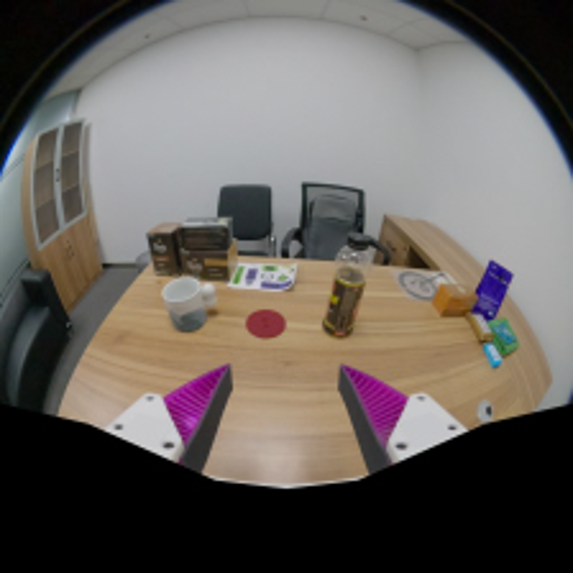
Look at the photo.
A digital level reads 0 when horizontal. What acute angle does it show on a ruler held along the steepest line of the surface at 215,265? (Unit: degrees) Approx. 88°
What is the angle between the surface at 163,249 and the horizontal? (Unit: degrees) Approx. 89°
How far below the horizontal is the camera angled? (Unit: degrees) Approx. 35°
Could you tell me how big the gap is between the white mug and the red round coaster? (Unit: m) Approx. 0.08 metres
